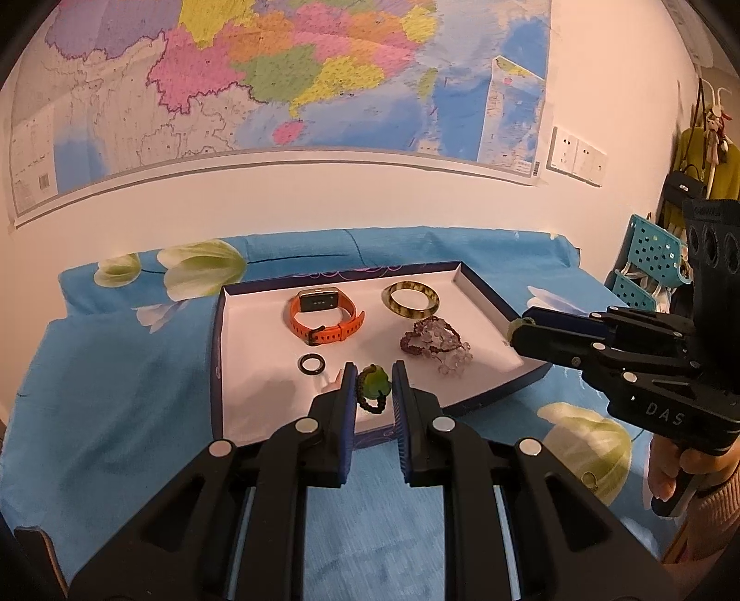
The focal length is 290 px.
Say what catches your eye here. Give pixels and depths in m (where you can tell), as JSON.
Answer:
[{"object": "orange watch", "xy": [319, 303], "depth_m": 0.290}, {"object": "bright blue cloth", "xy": [116, 394]}, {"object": "large colourful wall map", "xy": [276, 92], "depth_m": 0.248}, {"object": "dark-beaded green pendant", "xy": [374, 384], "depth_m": 0.114}, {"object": "shallow rectangular tray", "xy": [216, 351], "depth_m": 0.204}, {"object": "mottled yellow-brown bangle", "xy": [386, 300]}]

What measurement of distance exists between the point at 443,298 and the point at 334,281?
5.23 inches

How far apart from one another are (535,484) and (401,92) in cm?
38.7

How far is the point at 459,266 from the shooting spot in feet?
1.196

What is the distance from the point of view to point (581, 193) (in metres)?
0.489

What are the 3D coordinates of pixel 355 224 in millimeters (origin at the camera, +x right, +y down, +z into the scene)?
(-23, -100, 382)

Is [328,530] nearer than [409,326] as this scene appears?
Yes

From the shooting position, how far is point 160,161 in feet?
0.789

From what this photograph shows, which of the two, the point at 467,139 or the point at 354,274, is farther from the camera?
the point at 467,139

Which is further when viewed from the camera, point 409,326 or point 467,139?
point 467,139

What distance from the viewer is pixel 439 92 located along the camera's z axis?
30.0 cm

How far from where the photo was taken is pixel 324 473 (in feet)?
0.217

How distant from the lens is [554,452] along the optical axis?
6.98 inches

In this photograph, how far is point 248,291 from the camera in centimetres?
28.0

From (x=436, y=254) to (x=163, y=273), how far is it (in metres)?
0.388

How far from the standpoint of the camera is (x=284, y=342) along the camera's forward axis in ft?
0.830

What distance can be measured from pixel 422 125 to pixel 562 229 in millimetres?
428

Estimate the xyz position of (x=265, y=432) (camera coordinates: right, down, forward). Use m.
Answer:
(-0.077, 0.097, 0.178)
